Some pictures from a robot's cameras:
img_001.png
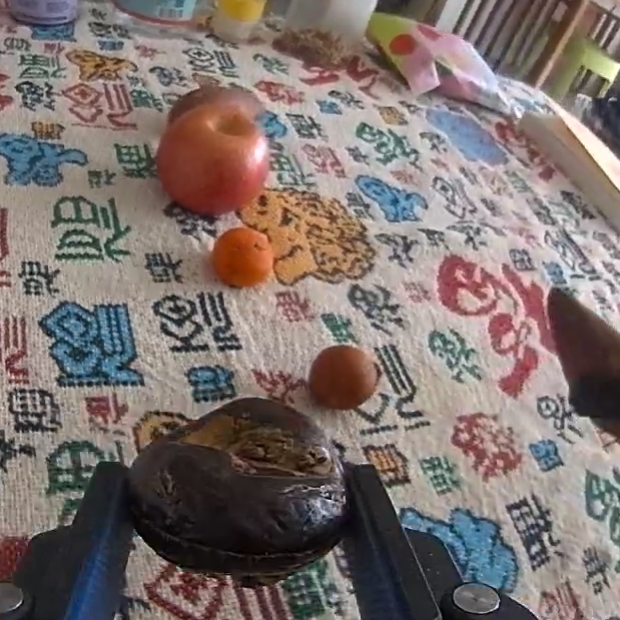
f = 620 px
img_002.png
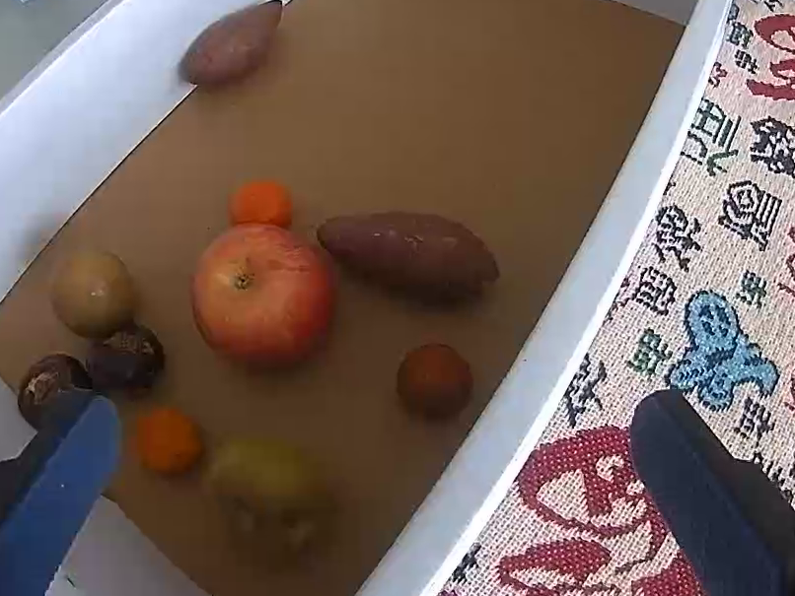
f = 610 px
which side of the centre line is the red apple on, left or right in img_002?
Left
